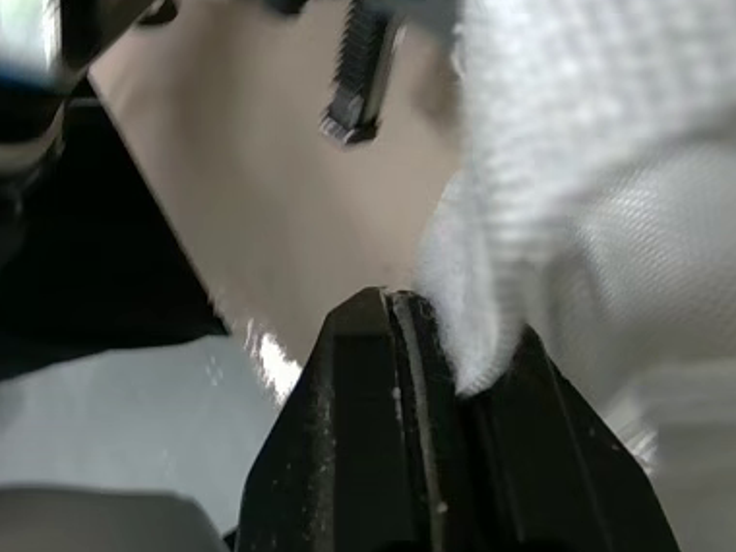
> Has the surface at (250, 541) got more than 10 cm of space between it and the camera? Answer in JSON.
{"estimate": false}
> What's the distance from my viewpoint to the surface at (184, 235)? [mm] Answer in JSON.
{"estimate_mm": 366}
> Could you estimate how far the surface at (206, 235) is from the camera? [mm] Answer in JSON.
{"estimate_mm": 352}
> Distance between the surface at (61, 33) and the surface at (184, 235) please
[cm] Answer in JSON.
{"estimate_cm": 26.2}
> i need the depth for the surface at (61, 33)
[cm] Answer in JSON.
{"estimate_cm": 10.8}
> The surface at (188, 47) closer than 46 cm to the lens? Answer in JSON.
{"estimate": true}
